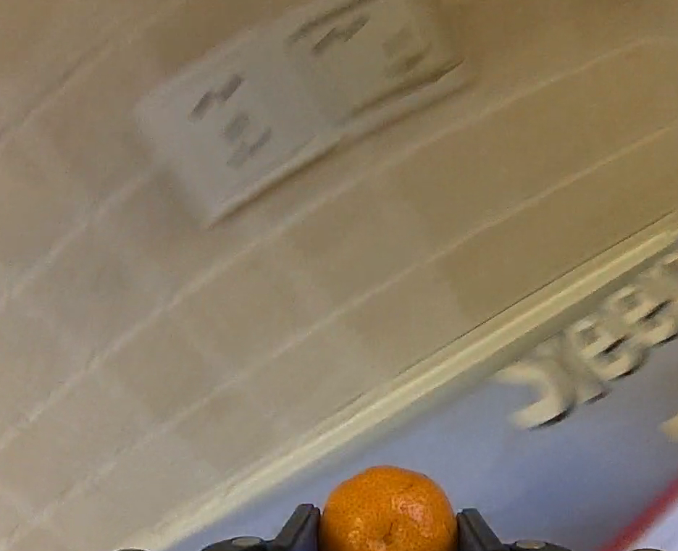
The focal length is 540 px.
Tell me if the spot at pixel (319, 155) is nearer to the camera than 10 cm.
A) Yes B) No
B
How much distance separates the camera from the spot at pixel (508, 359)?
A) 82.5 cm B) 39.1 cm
B
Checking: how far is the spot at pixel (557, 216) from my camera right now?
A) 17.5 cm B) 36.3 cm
B
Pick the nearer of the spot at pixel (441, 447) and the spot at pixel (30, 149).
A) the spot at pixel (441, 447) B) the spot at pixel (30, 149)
B
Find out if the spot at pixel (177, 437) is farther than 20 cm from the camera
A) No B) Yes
B
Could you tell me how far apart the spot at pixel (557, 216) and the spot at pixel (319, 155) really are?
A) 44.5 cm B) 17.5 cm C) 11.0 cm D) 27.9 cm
B
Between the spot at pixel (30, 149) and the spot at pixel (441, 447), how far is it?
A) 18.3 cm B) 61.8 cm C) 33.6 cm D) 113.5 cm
C
